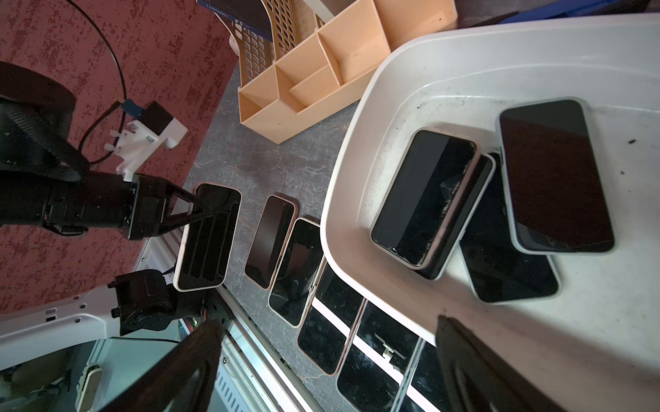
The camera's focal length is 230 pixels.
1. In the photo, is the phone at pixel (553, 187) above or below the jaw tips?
above
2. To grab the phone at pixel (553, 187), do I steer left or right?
right
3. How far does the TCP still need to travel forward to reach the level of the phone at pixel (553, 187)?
15.1 cm
